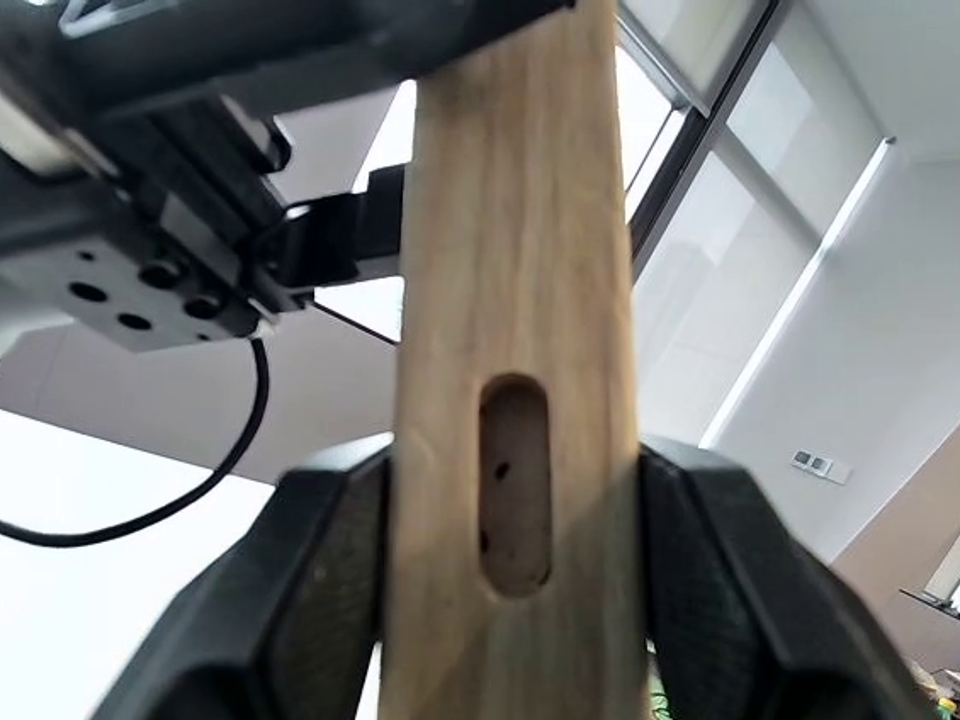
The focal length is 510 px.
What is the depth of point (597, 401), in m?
0.086
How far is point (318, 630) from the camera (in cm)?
6.3
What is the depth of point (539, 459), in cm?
8.6
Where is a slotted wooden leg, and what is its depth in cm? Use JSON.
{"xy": [512, 714], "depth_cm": 7.6}
